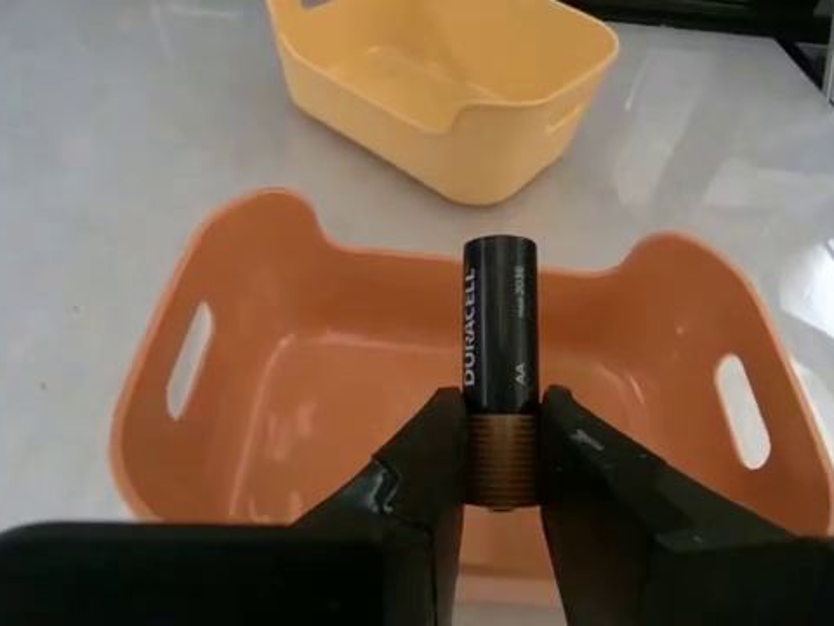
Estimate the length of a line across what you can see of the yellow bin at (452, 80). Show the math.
Real size ≈ 13.8 cm
Edges: (294, 102), (588, 102)
Apparent size = 588 − 294 = 294 px
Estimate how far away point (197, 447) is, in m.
0.14
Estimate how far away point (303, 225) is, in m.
0.17
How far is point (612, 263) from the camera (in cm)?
25.3
